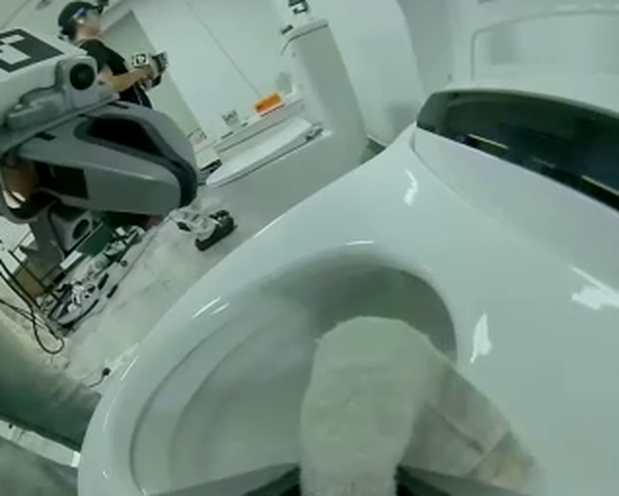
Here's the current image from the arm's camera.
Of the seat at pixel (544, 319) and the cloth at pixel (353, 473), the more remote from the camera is the seat.
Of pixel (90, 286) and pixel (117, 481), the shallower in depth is pixel (117, 481).
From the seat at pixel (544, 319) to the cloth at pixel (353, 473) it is 11.6 centimetres.
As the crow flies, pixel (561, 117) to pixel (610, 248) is 8.3 centimetres.
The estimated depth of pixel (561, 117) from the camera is 13.3 centimetres.
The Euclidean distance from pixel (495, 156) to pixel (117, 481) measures 38.3 centimetres.
